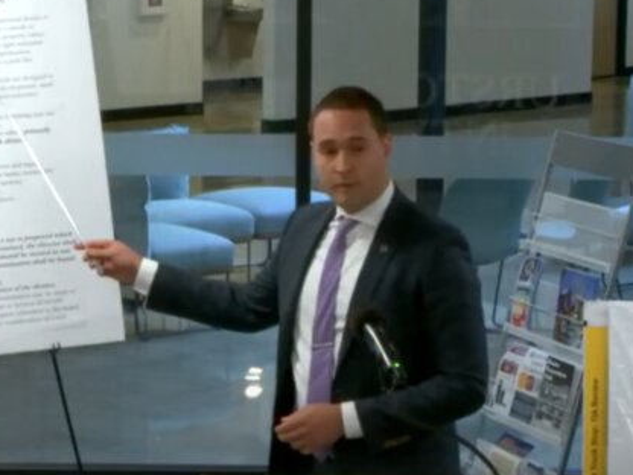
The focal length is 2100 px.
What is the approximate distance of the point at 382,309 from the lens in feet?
14.5

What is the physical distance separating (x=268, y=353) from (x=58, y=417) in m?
0.81

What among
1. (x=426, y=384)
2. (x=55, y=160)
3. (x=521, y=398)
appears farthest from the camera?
(x=521, y=398)

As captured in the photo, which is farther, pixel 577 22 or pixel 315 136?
pixel 577 22

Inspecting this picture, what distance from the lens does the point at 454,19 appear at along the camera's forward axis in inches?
288

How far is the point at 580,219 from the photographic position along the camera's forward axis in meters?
6.94

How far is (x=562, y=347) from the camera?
22.6 feet

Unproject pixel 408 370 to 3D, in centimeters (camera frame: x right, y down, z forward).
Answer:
(20, 28, 446)

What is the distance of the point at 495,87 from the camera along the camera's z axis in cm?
734

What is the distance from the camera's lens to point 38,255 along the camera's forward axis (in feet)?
16.9

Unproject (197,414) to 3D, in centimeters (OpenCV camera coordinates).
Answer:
(-44, 65, 774)

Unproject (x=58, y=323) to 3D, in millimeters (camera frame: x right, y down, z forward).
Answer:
(-641, 214, 5228)

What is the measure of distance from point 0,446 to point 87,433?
0.32 meters

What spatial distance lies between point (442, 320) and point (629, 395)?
1465 millimetres

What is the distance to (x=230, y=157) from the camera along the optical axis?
24.2 ft

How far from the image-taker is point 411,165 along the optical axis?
24.2 ft

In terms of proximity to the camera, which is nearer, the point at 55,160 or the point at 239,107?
the point at 55,160

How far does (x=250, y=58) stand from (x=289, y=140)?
32cm

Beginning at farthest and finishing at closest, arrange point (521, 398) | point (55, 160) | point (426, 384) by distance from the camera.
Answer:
point (521, 398)
point (55, 160)
point (426, 384)

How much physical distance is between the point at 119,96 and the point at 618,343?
236cm

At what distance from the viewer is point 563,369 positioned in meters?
6.86

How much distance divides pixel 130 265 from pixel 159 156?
2567mm
